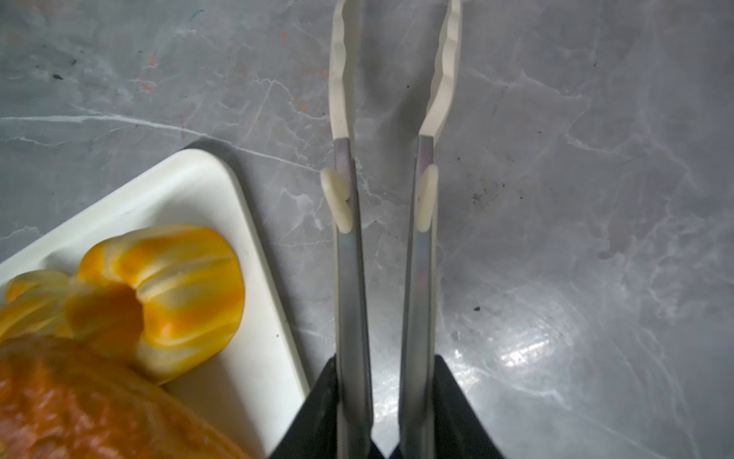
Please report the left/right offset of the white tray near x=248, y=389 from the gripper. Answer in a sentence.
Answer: Seen from the wrist camera, the white tray near x=248, y=389 is offset from the fingertips by 90 mm left.
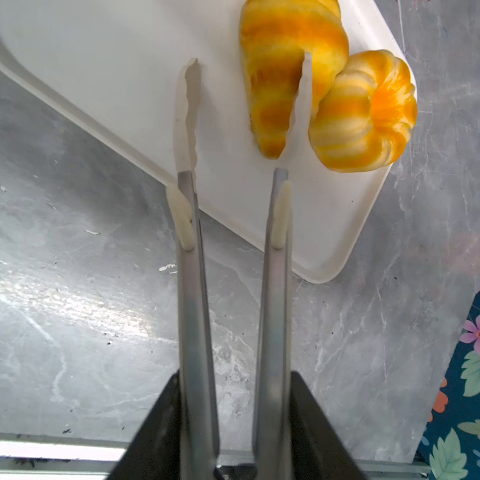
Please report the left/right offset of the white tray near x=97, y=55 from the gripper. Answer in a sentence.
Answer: Seen from the wrist camera, the white tray near x=97, y=55 is offset from the fingertips by 77 mm left.
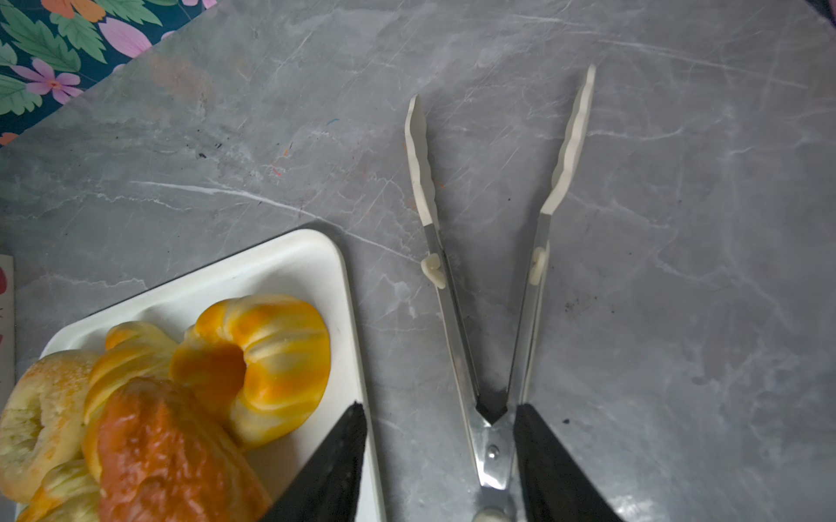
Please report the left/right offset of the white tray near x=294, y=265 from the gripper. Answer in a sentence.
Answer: Seen from the wrist camera, the white tray near x=294, y=265 is offset from the fingertips by 108 mm left.
